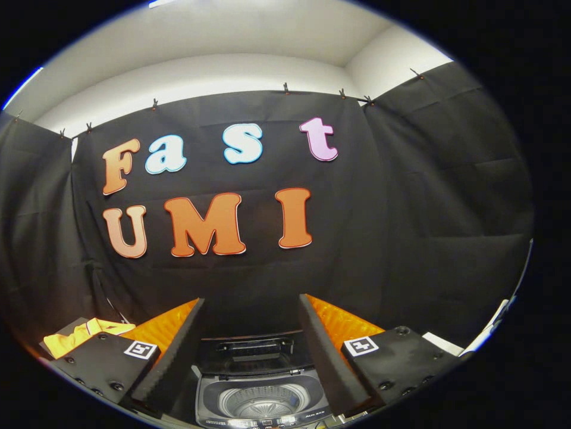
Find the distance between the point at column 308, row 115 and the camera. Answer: around 97.8 centimeters
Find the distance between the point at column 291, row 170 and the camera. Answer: around 93.0 centimeters
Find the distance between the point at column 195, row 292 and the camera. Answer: around 82.3 centimeters
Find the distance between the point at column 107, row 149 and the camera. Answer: around 68.7 centimeters
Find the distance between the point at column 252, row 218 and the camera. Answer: around 88.3 centimeters
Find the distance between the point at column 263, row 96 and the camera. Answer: around 92.4 centimeters
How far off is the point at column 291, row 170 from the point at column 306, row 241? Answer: around 40.2 centimeters
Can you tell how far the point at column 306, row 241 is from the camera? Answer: around 93.8 centimeters
